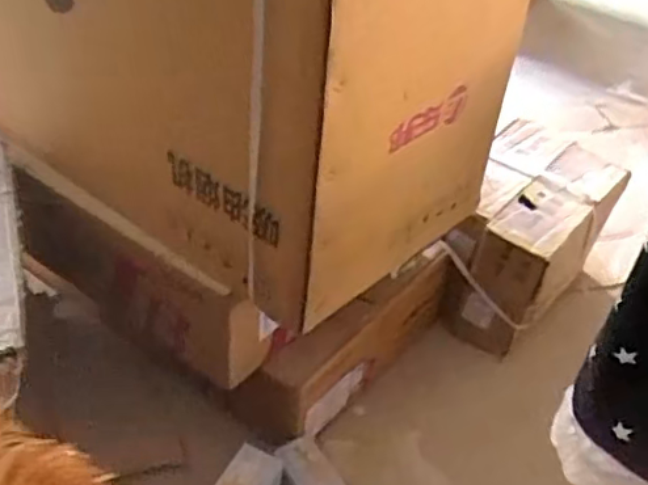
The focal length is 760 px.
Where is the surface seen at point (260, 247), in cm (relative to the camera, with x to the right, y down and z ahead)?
(-8.4, 0.7, 100.2)

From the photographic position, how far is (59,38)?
116.5 centimetres

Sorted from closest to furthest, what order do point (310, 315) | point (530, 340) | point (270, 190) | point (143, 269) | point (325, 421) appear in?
point (270, 190) → point (310, 315) → point (143, 269) → point (325, 421) → point (530, 340)

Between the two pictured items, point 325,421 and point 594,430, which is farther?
point 325,421

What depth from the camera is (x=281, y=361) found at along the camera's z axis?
132.3 centimetres

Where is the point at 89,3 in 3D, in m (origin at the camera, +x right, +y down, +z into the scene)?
(-0.323, -0.329, 1.052)

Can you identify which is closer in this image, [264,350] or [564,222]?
[264,350]

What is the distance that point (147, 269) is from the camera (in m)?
1.22

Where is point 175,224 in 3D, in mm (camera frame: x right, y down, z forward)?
(-221, -26, 1122)

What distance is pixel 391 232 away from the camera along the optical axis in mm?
1104

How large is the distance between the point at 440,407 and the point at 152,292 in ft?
2.00

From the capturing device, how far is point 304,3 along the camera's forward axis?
0.84m

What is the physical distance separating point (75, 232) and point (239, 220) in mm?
416

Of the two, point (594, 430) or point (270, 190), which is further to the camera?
point (270, 190)

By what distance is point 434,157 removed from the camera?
1.08 meters

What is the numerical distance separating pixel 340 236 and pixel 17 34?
2.004 ft

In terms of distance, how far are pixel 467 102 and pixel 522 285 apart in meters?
0.51

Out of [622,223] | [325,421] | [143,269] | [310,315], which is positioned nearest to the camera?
[310,315]

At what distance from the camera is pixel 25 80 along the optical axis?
1.28m

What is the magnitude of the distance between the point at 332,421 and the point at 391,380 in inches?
5.66

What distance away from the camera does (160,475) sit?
136.7cm

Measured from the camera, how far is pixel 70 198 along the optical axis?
123.9cm

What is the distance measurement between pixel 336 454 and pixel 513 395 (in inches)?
15.50
